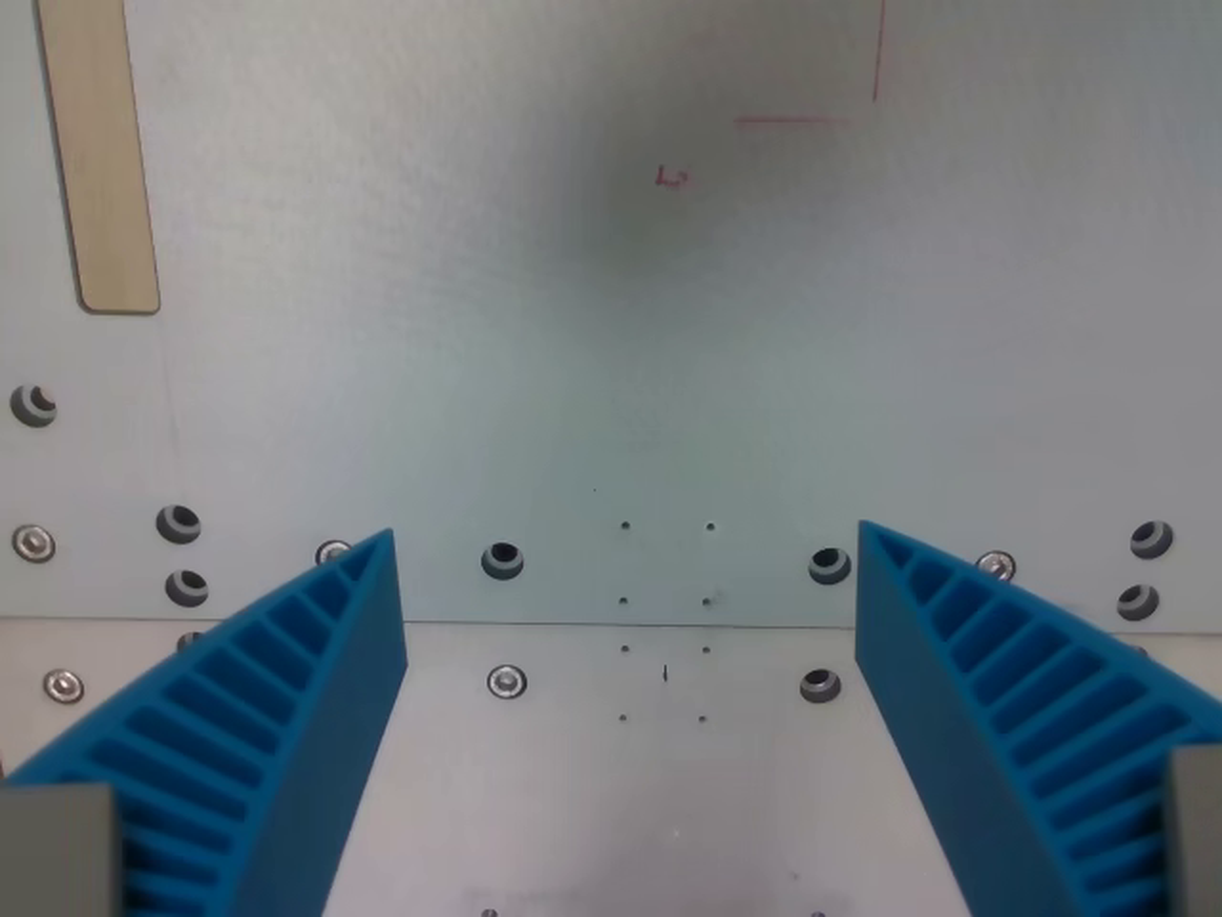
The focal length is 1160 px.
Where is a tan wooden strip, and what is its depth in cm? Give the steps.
Position in the image: (83, 29)
Endpoints: (61, 161), (141, 151)
Span in the image = sqrt((141 - 61)^2 + (161 - 151)^2) = 81 px
Real span ≈ 3.0 cm
Distance from the camera = focal length * real span / span in the image = 1160 * 3.0 / 81 = 43.0 cm
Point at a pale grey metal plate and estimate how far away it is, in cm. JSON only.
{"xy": [927, 314], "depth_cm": 46.1}
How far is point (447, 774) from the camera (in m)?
0.553
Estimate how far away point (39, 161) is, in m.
0.430
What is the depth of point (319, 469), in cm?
48.4
